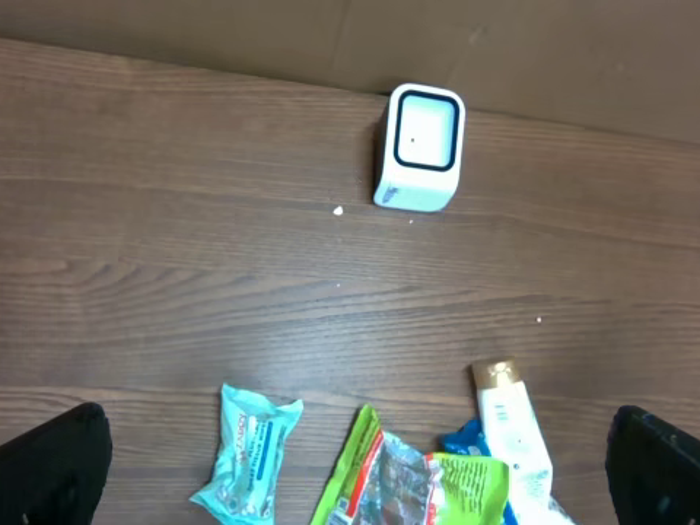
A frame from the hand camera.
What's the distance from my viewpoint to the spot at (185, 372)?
46.9 centimeters

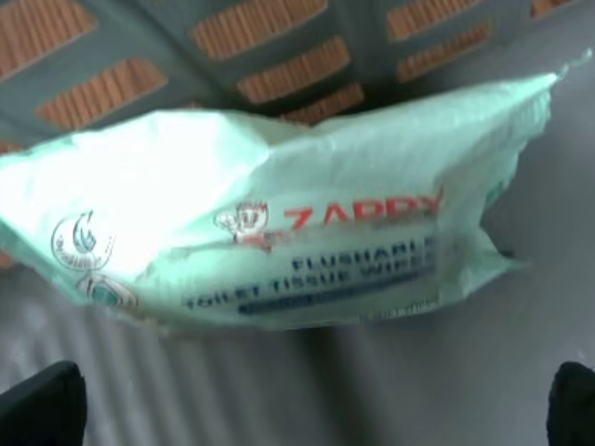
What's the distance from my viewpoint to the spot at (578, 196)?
14.3 centimeters

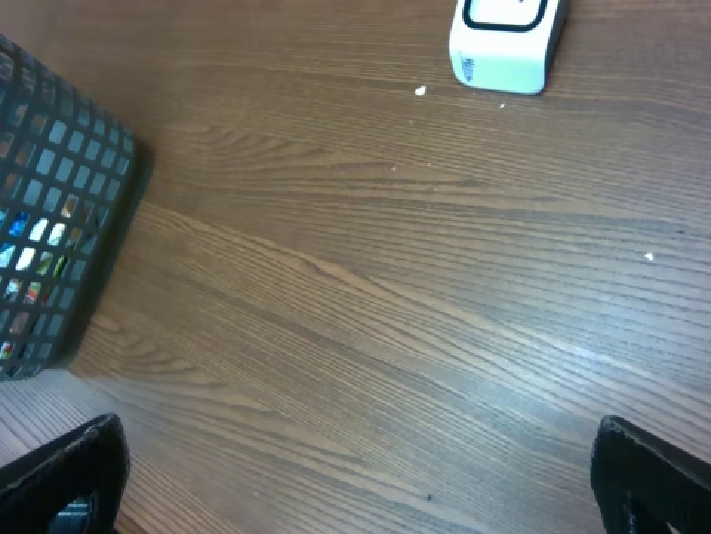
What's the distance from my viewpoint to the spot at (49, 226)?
53.8 centimeters

